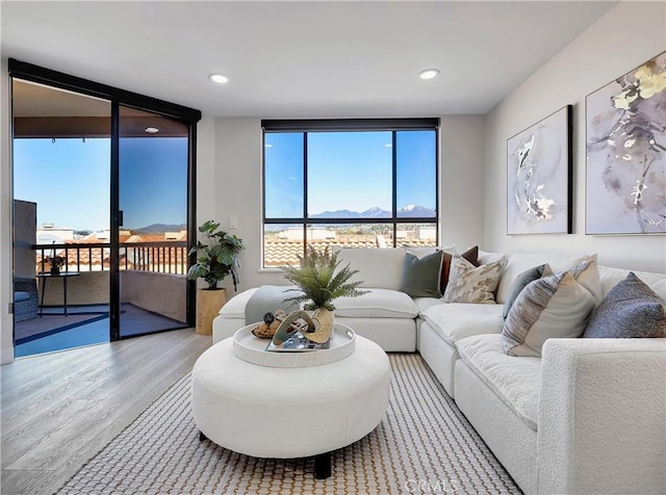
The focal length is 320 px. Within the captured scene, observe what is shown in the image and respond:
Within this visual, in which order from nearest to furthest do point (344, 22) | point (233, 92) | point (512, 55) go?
point (344, 22) < point (512, 55) < point (233, 92)

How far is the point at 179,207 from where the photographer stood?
12.4 feet

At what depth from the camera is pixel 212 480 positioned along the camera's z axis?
4.33 ft

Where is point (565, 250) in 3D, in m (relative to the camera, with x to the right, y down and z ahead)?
(1.82, 0.02, 2.49)

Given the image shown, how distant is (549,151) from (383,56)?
1.54 m

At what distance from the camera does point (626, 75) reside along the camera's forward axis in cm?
187

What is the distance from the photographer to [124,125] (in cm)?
331

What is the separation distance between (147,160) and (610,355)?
4023mm

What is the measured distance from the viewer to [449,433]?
1.66m

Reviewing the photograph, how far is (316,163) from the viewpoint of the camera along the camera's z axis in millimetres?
4148

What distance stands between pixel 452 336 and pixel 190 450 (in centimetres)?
154

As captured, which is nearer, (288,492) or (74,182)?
(288,492)

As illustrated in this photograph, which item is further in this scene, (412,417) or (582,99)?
(582,99)

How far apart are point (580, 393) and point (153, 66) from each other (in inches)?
137

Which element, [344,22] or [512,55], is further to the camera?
[512,55]

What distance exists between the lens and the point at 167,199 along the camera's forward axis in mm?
3652

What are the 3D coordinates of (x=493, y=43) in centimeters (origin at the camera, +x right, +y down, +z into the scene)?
(118, -150, 234)

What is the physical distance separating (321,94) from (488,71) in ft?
5.09

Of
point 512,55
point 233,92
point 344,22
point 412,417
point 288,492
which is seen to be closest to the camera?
point 288,492

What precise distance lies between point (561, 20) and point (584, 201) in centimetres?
121

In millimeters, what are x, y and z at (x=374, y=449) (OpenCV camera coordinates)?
(196, 966, 1521)

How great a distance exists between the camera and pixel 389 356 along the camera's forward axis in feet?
9.11

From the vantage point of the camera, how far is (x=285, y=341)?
160cm
